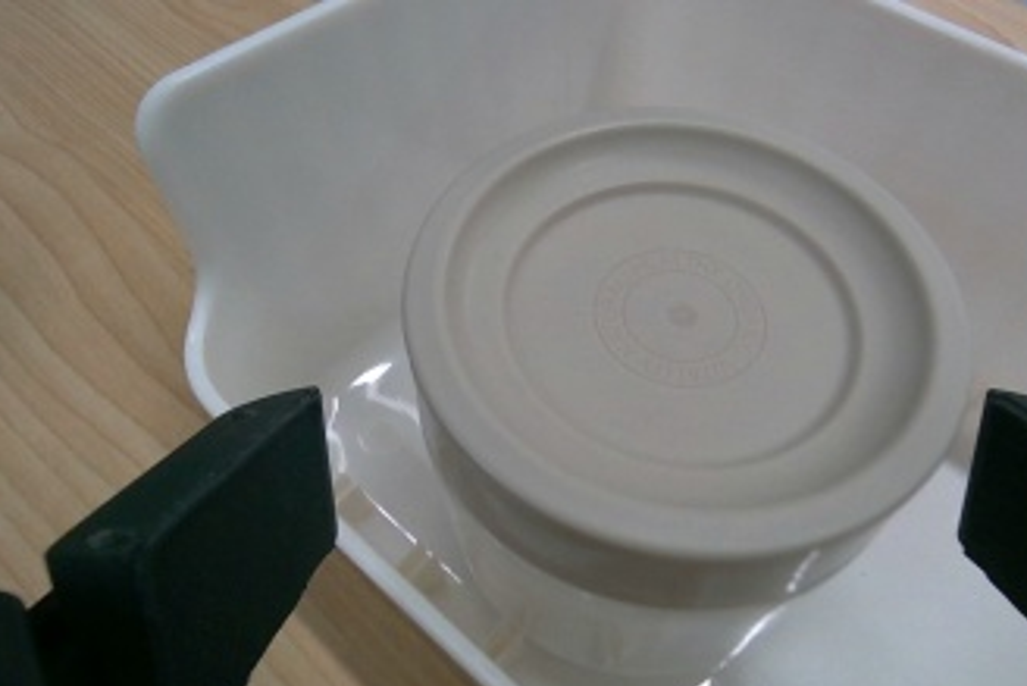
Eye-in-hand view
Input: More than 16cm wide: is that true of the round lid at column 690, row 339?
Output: no
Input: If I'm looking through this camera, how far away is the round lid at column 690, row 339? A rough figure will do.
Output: It's about 10cm away.
